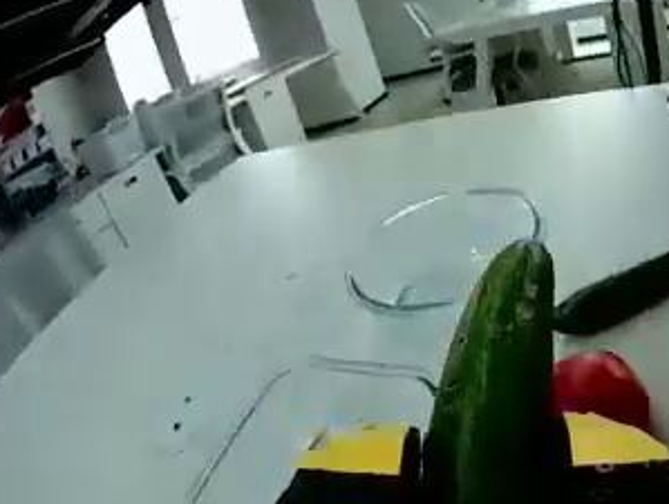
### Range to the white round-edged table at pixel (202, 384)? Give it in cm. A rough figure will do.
approx. 47 centimeters

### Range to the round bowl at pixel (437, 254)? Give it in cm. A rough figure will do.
approx. 48 centimeters

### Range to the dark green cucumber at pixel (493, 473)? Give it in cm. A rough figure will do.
approx. 9 centimeters

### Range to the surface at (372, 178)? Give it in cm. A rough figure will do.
approx. 74 centimeters

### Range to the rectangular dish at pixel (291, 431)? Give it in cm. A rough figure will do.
approx. 37 centimeters

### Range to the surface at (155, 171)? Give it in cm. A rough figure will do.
approx. 238 centimeters

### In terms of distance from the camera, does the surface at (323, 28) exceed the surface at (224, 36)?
no

